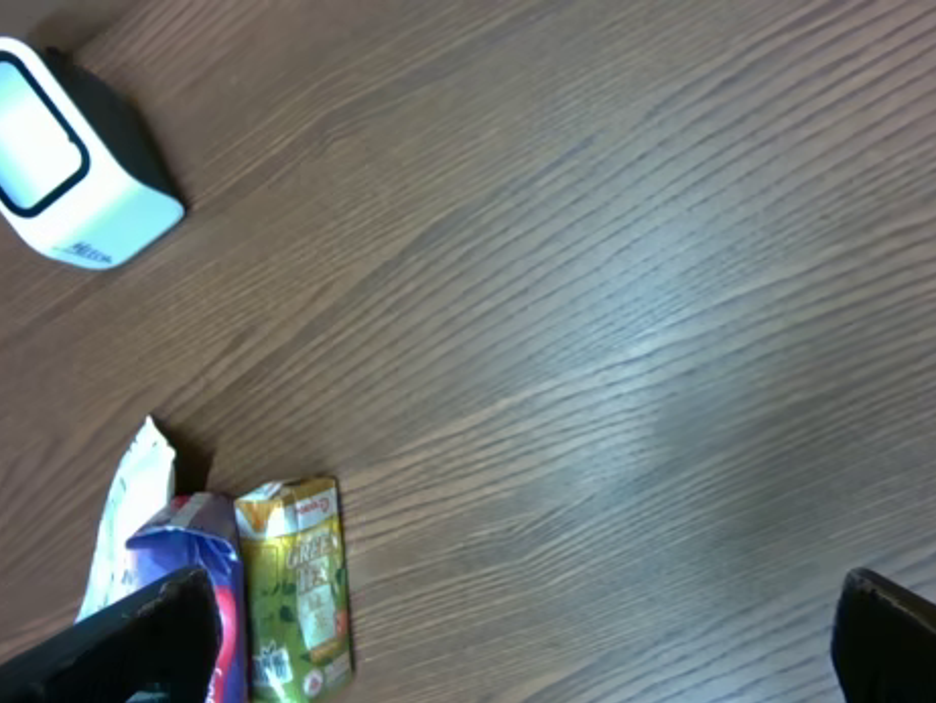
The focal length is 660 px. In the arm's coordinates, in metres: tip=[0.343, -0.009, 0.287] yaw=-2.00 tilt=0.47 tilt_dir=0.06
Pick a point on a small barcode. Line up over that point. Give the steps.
Small barcode: pixel (273, 673)
Where the gripper would land: (645, 413)
Error right in the picture ≈ -0.207 m
Error up in the picture ≈ -0.150 m
Picture right, in the arm's axes = (cos(yaw), sin(yaw)) = (cos(-2.00), sin(-2.00)) = (-0.416, -0.909)
Picture up, in the arm's axes = (-sin(yaw), cos(yaw)) = (0.909, -0.416)
Move = error right · picture right + error up · picture up = -0.207 · (-0.416, -0.909) + (-0.150) · (0.909, -0.416) = (-0.050, 0.251) m
Target = tip + move = (0.343, -0.009) + (-0.050, 0.251) = (0.293, 0.242) m
Length of the move = √((-0.050)² + 0.251²) = 0.256 m
Lined up already (within 0.02 m)? 0.256 ≥ 0.02, so no
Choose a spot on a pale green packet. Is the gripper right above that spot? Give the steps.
Pale green packet: pixel (287, 515)
Where the gripper would land: (645, 413)
Error right in the picture ≈ -0.203 m
Error up in the picture ≈ -0.060 m
Picture right, in the arm's axes = (cos(yaw), sin(yaw)) = (cos(-2.00), sin(-2.00)) = (-0.416, -0.909)
Picture up, in the arm's axes = (-sin(yaw), cos(yaw)) = (0.909, -0.416)
Move = error right · picture right + error up · picture up = -0.203 · (-0.416, -0.909) + (-0.060) · (0.909, -0.416) = (0.030, 0.209) m
Target = tip + move = (0.343, -0.009) + (0.030, 0.209) = (0.373, 0.200) m
Length of the move = √(0.030² + 0.209²) = 0.211 m
Lined up (within 0.02 m)? 0.211 ≥ 0.02, so no
